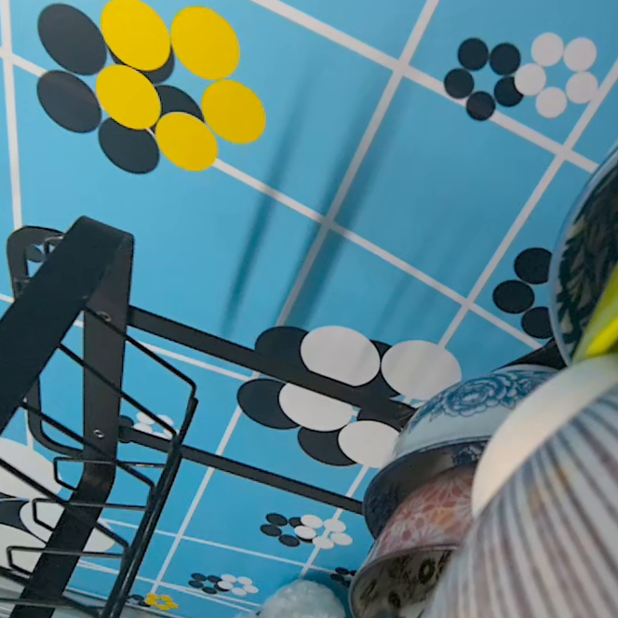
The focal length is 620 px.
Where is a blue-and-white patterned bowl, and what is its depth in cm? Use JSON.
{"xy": [441, 442], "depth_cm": 19.3}
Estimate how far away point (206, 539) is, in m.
0.619
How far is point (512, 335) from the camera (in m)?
0.395
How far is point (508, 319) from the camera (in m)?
0.386
